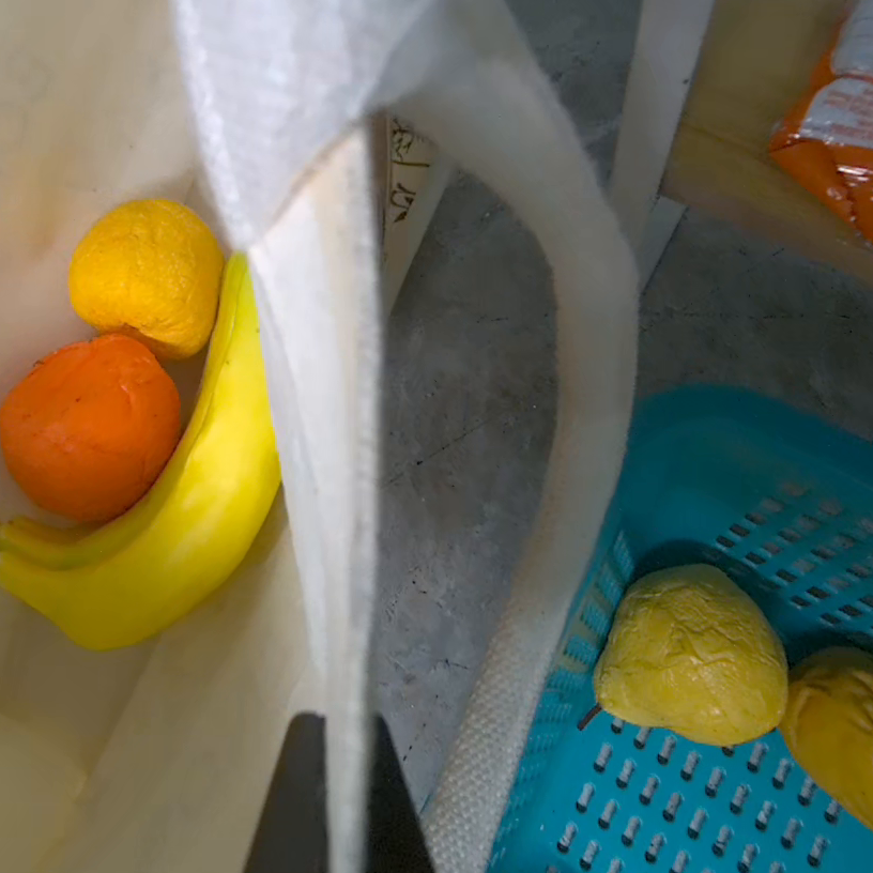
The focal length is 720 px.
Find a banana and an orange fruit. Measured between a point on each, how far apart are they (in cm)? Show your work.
Banana: pixel (116, 579), depth ≈ 24.3 cm
Orange fruit: pixel (94, 414), depth ≈ 26.1 cm
Difference across the image ≈ 5.2 cm
Depth difference = 26.1 - 24.3 = 1.8 cm
Distance = sqrt(difference across the image^2 + depth difference^2) = sqrt(5.2^2 + 1.8^2) = 5.5 cm
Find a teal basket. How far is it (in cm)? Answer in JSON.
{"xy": [679, 864], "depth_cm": 26.2}
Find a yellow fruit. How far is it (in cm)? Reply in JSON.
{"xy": [693, 673], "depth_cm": 23.4}
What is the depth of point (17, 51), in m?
0.245
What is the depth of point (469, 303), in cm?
34.6
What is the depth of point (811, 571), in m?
0.242
